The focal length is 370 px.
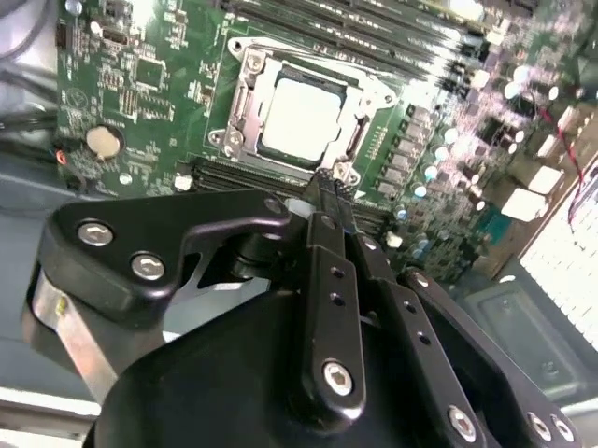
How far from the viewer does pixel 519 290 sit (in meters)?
0.23

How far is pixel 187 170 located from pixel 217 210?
0.14 metres

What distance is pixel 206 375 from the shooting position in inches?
2.39

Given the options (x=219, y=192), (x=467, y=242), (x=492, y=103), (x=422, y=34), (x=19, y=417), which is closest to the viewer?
(x=219, y=192)

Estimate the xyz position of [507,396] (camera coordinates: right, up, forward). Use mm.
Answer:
(47, -39, 82)

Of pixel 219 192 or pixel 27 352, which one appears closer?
pixel 219 192

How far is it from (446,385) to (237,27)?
0.661 feet

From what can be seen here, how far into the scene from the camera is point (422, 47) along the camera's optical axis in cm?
20.8

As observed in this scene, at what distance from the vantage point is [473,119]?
0.23m

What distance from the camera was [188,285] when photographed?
0.09 m

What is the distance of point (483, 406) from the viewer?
8.6 cm

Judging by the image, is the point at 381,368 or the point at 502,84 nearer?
the point at 381,368

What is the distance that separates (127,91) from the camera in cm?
22.0

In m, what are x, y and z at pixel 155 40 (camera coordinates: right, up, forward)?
(-0.080, 0.102, 0.206)

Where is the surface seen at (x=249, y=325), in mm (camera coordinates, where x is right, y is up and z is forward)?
(-9, -21, 74)

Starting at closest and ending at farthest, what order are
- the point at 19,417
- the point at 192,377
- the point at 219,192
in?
the point at 192,377, the point at 219,192, the point at 19,417

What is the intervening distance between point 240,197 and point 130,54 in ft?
0.51

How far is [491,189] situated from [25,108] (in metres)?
0.31

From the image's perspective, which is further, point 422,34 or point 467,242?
point 467,242

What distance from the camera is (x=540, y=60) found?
0.702 ft

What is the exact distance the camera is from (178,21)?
0.660 ft

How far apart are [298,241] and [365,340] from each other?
0.04 metres

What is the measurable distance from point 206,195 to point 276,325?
4.2 centimetres
